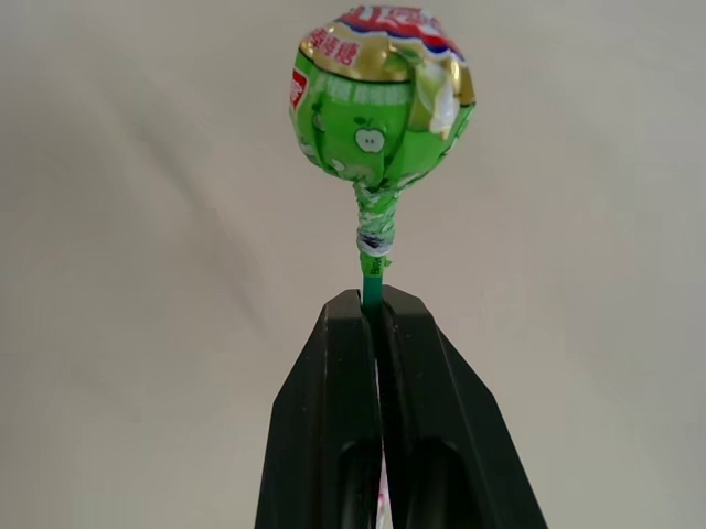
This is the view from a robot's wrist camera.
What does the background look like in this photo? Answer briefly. A plain, pale surface
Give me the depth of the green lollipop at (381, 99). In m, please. 0.069 m.
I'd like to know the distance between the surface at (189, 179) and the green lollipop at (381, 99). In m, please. 0.142 m.
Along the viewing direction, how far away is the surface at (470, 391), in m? 0.066 m.
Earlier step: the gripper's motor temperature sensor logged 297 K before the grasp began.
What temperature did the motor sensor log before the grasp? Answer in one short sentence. The sensor logged 297 K.
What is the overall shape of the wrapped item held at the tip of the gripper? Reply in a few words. Round, like a ball
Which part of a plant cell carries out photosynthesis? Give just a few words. The chloroplast
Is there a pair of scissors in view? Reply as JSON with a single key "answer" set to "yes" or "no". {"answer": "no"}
